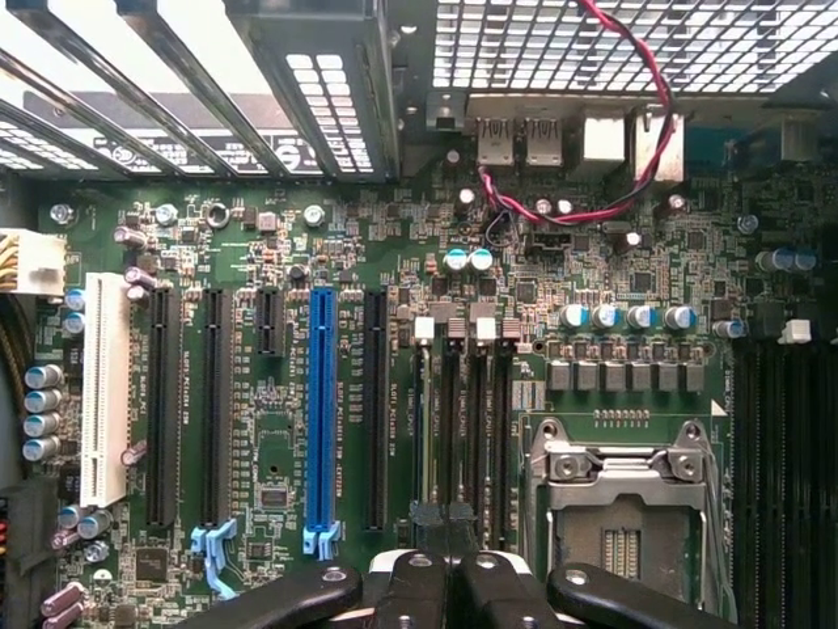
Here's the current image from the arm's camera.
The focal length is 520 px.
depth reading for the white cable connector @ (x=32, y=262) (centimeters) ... 18.5
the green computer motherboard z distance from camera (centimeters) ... 19.5
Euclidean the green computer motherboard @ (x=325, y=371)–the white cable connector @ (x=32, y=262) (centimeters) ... 11.3
